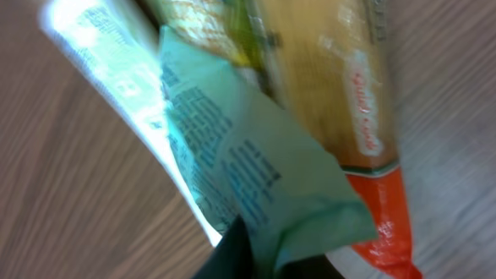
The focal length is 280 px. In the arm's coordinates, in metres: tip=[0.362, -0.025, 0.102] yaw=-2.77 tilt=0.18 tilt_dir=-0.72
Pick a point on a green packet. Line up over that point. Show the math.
Green packet: at (262, 174)
Where the gripper would land: (281, 133)
Error right in the image: about 0.000 m
Error up in the image: about 0.024 m, after correcting for the viewing angle (in raw pixels, the point is below the landing spot)
Image right, in the arm's axes = (cos(yaw), sin(yaw)) = (cos(-2.77), sin(-2.77)) = (-0.932, -0.363)
Image up, in the arm's axes = (-sin(yaw), cos(yaw)) = (0.363, -0.932)
Move = error right * image right + error up * image up = 0.000 * (-0.932, -0.363) + 0.024 * (0.363, -0.932) = (0.009, -0.022) m
Goal = tip + move = (0.362, -0.025) + (0.009, -0.022) = (0.371, -0.047) m
Distance to move = sqrt(0.009^2 + (-0.022)^2) = 0.024 m
Lined up already (within 0.02 m)? 0.024 >= 0.02, so no
